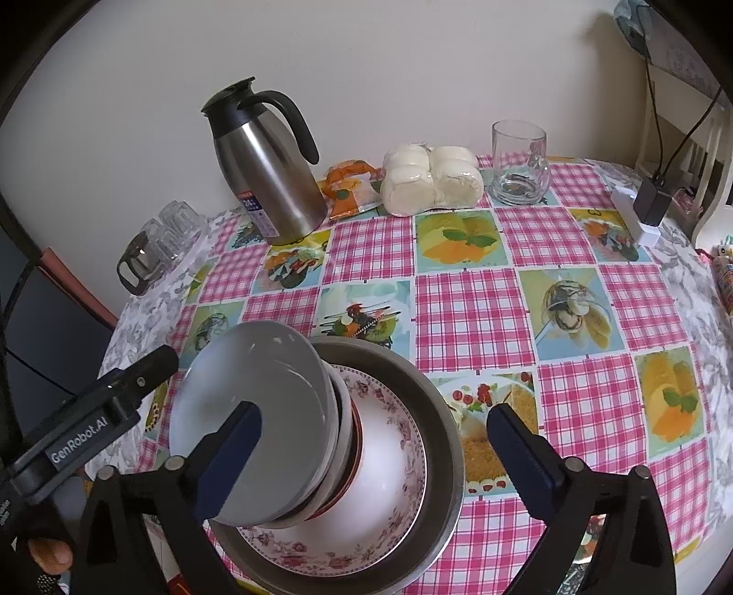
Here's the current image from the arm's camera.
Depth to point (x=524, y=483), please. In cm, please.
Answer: 7.3 cm
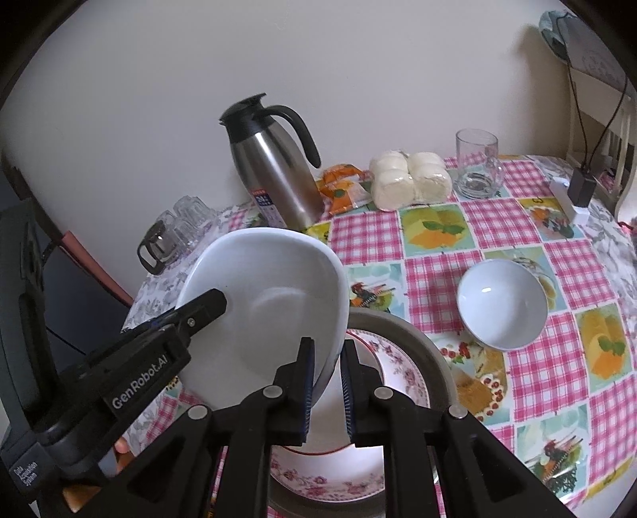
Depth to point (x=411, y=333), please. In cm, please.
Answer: 22.7 cm
